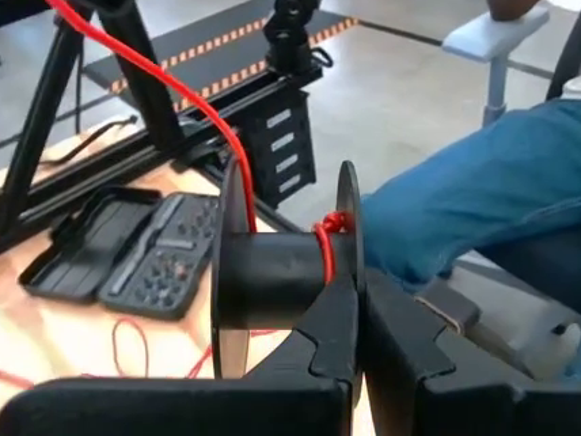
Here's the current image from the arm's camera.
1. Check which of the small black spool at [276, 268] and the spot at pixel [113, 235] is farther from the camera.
spot at pixel [113, 235]
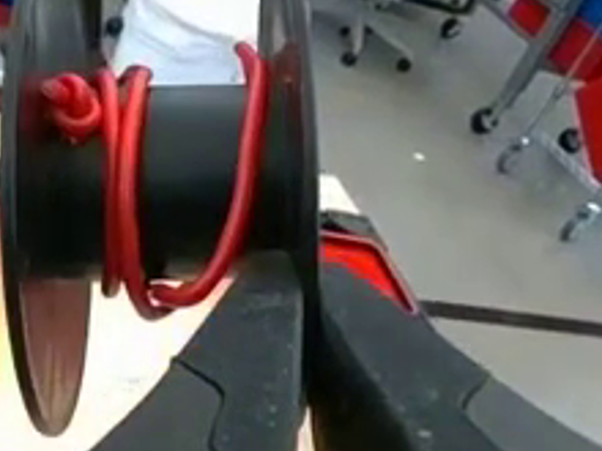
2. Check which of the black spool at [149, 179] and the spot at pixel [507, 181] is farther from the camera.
spot at pixel [507, 181]
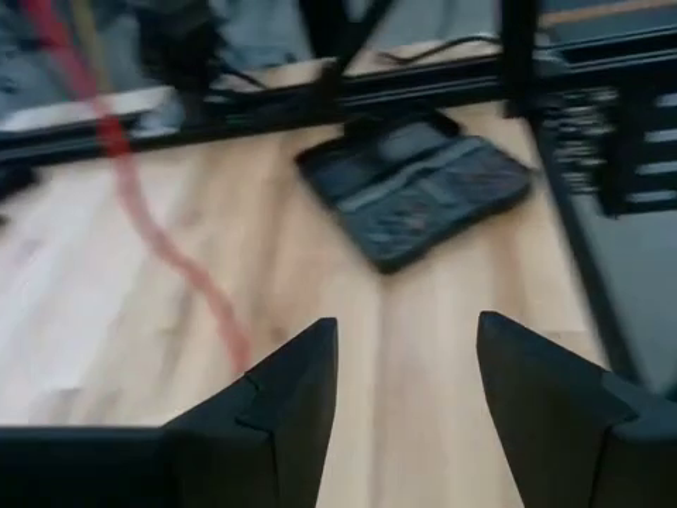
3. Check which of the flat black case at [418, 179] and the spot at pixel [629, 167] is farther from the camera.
spot at pixel [629, 167]
